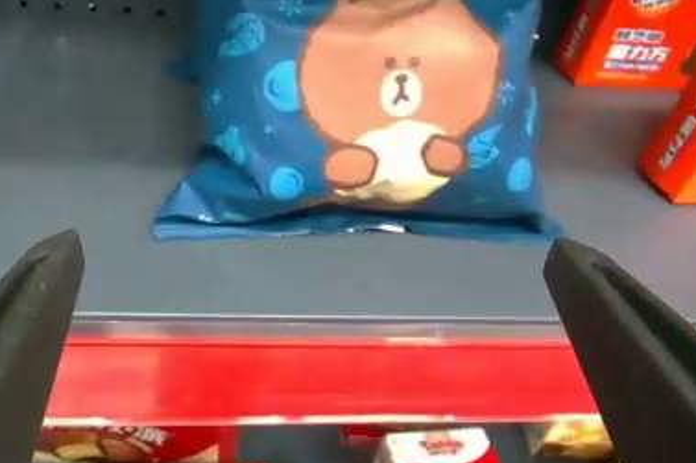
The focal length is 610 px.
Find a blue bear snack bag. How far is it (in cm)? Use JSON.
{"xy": [362, 47], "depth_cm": 26.8}
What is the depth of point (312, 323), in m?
0.268
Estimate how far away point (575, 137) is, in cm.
42.1
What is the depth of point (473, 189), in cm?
30.7
